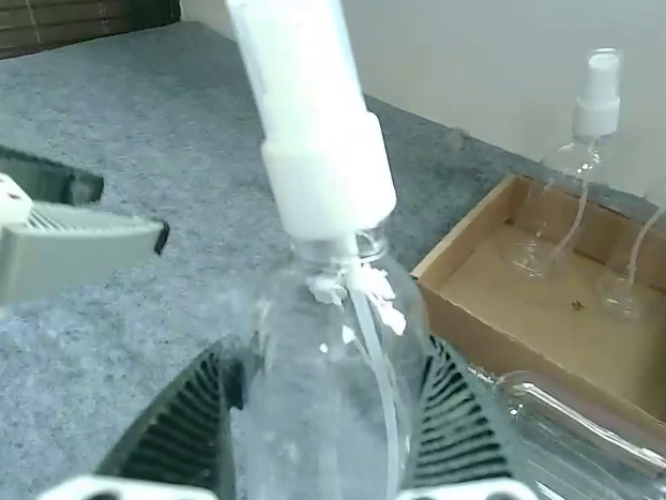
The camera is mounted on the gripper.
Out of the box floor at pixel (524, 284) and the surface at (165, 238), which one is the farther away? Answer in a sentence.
The box floor at pixel (524, 284) sits farther back.
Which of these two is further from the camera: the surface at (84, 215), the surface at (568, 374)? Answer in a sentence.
The surface at (568, 374) is deeper.
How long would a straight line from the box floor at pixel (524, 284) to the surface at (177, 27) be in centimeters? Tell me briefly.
Looks like 60 centimetres.
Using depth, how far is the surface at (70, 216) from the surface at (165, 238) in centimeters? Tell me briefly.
Somewhere around 4 centimetres.
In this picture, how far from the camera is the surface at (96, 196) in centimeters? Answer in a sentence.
Its depth is about 20 centimetres.
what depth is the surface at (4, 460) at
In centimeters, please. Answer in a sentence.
I'd say 22 centimetres.
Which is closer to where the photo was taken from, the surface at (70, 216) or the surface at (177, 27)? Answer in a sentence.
The surface at (70, 216) is nearer.
